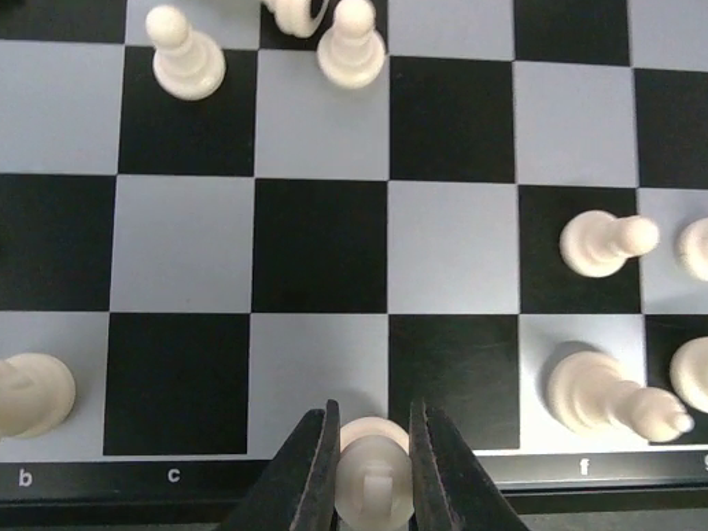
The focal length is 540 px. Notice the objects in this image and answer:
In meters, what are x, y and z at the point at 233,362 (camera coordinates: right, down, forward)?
(-0.027, 0.022, 0.123)

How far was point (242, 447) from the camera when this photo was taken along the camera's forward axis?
122 millimetres

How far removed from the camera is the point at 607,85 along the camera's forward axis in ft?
0.43

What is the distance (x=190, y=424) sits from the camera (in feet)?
0.40

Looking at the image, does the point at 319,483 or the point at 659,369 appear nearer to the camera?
the point at 319,483

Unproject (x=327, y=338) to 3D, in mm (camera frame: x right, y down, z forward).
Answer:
(-6, 17, 124)

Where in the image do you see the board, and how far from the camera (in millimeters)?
(319, 235), 126 millimeters

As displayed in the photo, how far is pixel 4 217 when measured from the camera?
0.404 ft

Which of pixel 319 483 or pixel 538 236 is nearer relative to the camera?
pixel 319 483

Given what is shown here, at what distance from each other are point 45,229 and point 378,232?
76 millimetres

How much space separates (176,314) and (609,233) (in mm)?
98

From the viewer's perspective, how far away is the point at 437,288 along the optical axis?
12.6 cm

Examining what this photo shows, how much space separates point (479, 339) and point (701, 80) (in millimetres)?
90

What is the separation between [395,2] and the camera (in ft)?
0.43

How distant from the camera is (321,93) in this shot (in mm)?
128

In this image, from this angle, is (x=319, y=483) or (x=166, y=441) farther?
(x=166, y=441)

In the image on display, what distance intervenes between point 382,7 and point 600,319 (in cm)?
9.3

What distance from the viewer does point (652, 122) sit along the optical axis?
132 millimetres
